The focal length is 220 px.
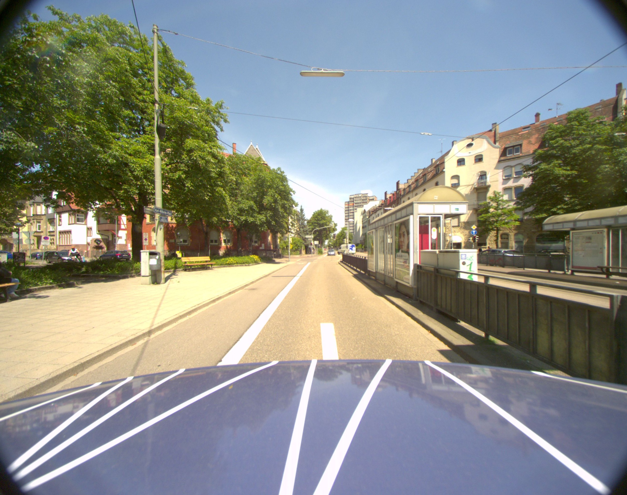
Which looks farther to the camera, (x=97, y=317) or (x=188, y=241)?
(x=188, y=241)

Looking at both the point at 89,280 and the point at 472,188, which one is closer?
the point at 89,280

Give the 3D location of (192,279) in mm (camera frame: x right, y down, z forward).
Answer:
(-6207, 1471, 11170)

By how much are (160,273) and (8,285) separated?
3.50m

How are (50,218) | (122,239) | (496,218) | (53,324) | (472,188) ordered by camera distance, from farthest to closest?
1. (50,218)
2. (122,239)
3. (472,188)
4. (496,218)
5. (53,324)

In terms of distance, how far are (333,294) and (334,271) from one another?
26.0 ft

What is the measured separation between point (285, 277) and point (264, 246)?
2764cm

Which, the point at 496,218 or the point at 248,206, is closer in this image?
the point at 248,206

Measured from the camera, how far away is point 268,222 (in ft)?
69.2

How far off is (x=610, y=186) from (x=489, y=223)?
1670 centimetres

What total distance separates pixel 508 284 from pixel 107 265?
1948cm

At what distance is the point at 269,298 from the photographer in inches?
295

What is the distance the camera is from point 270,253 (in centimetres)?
3976

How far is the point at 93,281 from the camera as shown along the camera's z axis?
10012 millimetres

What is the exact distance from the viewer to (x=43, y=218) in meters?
45.2

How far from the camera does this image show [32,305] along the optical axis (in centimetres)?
578

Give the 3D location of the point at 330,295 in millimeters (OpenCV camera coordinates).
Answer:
(531, 1577, 7612)

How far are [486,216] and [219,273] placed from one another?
1454 inches

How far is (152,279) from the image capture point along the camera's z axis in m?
8.60

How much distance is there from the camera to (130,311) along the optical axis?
5558mm

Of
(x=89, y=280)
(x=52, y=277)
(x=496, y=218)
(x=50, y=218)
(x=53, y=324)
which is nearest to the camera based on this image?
(x=53, y=324)

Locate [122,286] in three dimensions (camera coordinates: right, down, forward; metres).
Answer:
(-7.58, 1.45, 8.67)

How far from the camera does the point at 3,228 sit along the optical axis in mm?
27388
